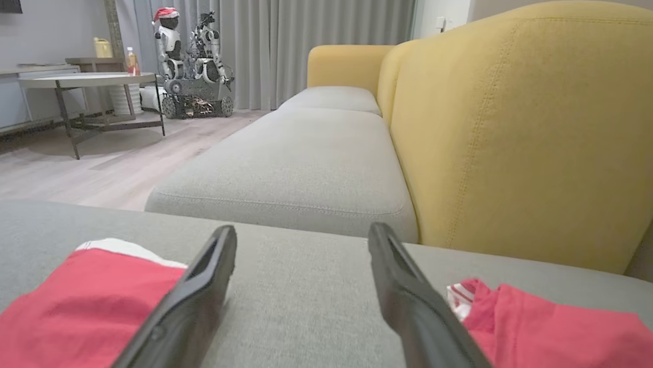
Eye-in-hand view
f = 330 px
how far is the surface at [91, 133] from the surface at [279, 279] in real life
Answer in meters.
2.429 m
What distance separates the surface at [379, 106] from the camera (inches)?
82.8 in
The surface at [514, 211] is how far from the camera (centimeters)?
51.5 cm
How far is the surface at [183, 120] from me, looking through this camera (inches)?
122.9 in
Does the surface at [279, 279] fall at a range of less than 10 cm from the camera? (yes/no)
no
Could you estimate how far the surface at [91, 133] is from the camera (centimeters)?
213.0 cm
